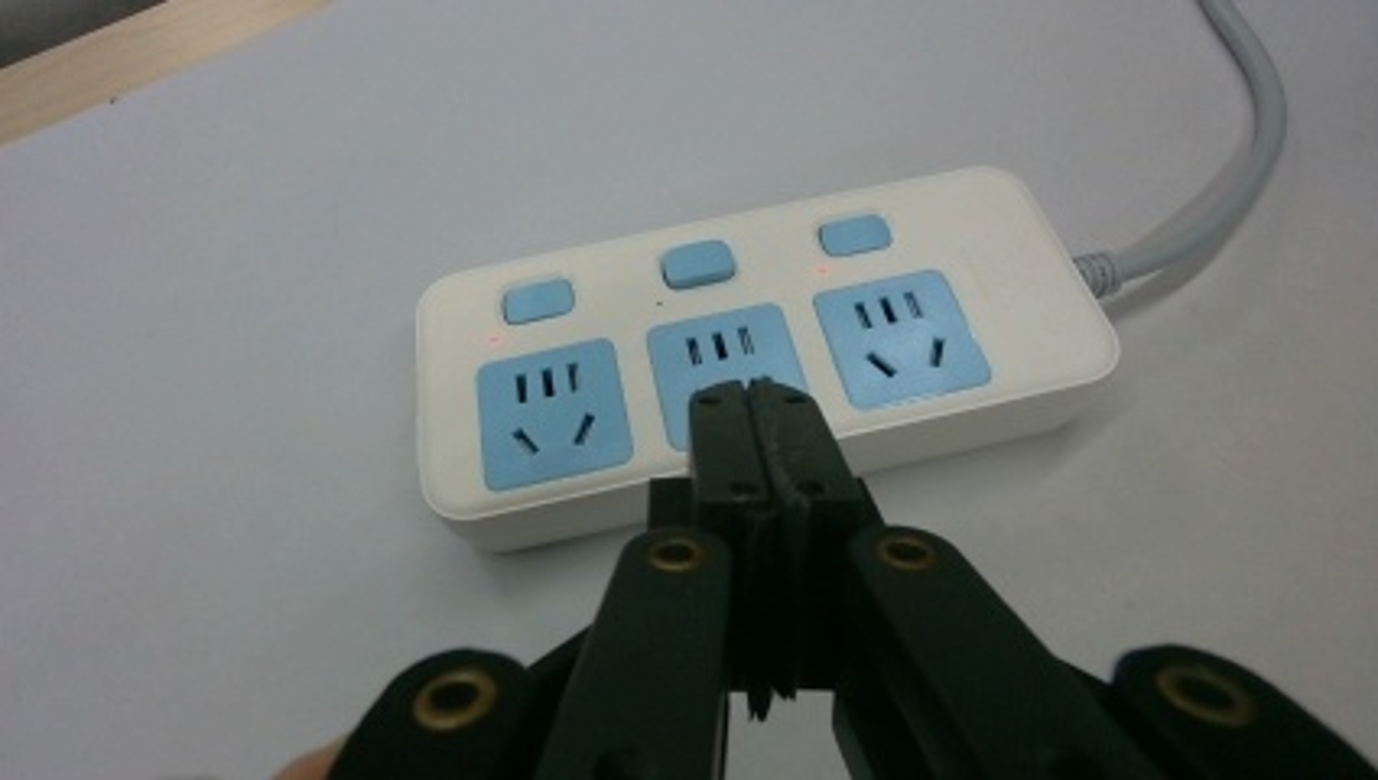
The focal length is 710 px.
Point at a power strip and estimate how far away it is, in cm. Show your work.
Pixel: (892, 297)
Opposite edges: (420, 425), (1084, 282)
Size in pixels = sqrt((1084 - 420)**2 + (425 - 282)**2) = 679 px
True size ~ 16.9 cm
Depth = focal length * true size / size in pixels = 710 * 16.9 / 679 = 17.7 cm
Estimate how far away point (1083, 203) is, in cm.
22.7
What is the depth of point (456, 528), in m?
0.161
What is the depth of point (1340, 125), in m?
0.238
